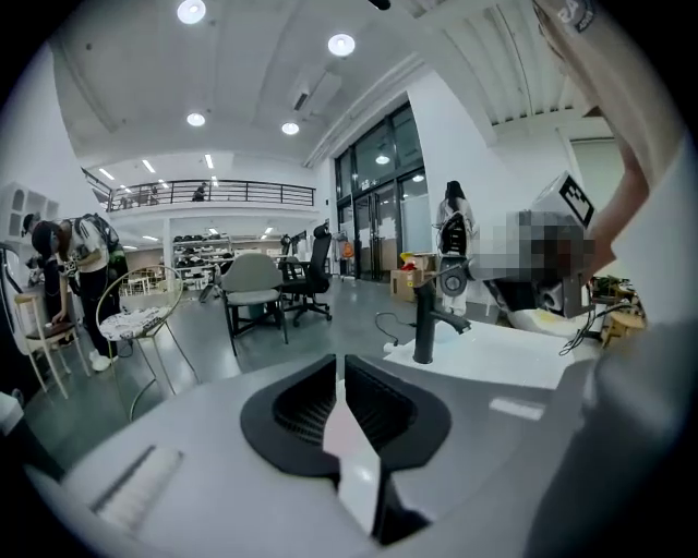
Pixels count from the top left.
**Question:** The faucet at [424, 322] further away than the point at [213, 336]? Reply YES or NO.
**Answer:** NO.

**Question:** Distance, the point at [478, 160] to the faucet at [424, 322]? Tell me briefly.
**Answer:** I'd say 3.01 metres.

**Question:** Camera-wise, the point at [421, 259] or the point at [195, 278], which is closer? Tell me briefly.
**Answer:** The nearer one is the point at [421, 259].

**Question:** Tell me the distance between the point at [308, 128] and the point at [256, 185]. Tell me briefly.
**Answer:** Close to 2.64 metres.

**Question:** Say whether the point at [478, 160] is located less than 3.6 metres from the camera that shot this. Reply YES or NO.
**Answer:** YES.

**Question:** How far does the camera sit from the point at [308, 128]? Tell me briefly.
**Answer:** Roughly 4.27 metres.

**Question:** need distance the point at [195, 278] to the point at [243, 193]
Tell me briefly.
**Answer:** roughly 3.32 metres

**Question:** Kindly provide the distance between the point at [421, 259] and the point at [213, 336]. Tell me briefly.
**Answer:** Somewhere around 3.00 metres.

